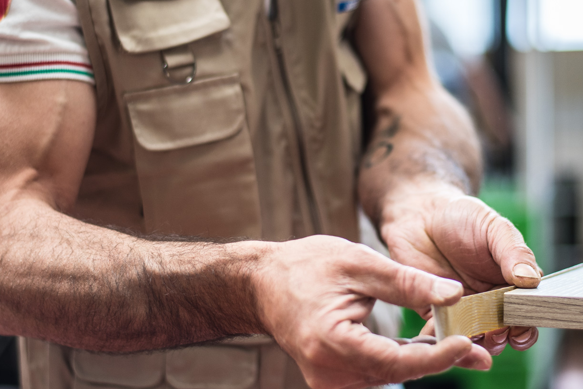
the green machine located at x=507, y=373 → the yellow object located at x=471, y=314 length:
223 centimeters
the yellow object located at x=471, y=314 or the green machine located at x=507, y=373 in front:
The yellow object
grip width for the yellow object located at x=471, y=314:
3 centimeters
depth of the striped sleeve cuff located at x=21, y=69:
113 centimeters
